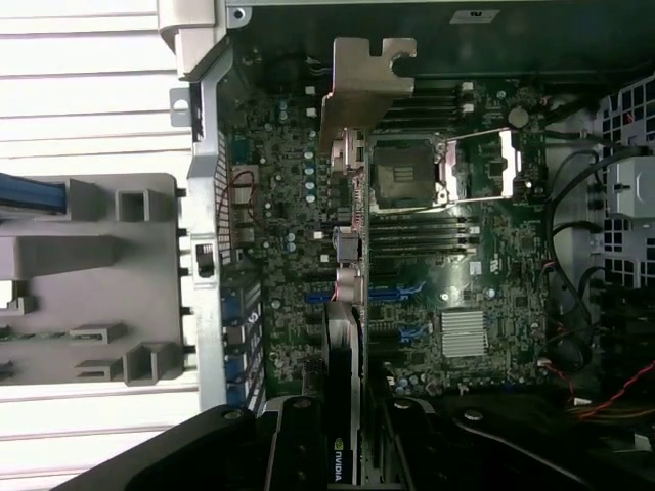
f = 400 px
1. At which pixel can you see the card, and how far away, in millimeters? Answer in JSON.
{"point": [342, 352], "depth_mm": 136}
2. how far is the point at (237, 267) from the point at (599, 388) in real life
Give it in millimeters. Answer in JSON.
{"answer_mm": 359}
